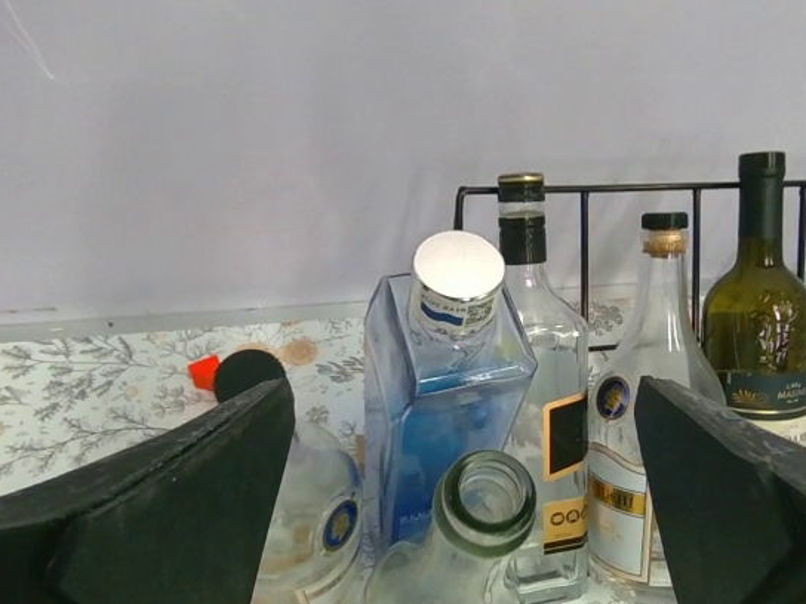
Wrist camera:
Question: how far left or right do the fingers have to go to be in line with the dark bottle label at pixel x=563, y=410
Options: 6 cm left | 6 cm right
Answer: 6 cm right

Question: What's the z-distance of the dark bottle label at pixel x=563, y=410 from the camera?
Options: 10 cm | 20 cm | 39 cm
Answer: 39 cm

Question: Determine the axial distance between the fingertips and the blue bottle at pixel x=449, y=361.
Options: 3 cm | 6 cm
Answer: 6 cm

